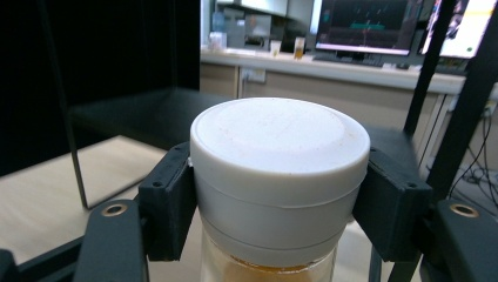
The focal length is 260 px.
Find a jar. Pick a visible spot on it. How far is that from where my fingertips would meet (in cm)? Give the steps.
Where the fingertips would meet: at (269, 156), depth ~ 11.2 cm
Jar: at (276, 176), depth ~ 6.4 cm
Ahead = object depth - fingertip depth = 6.4 - 11.2 = -4.8 cm
Right of the fingertips ~ -0.2 cm
Down from the fingertips ~ 0.2 cm
Distance = sqrt(ahead**2 + right**2 + down**2) = sqrt((-4.8)**2 + (-0.2)**2 + 0.2**2) = 4.8 cm
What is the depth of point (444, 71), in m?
1.31
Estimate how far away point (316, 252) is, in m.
0.08
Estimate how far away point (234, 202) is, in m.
0.07
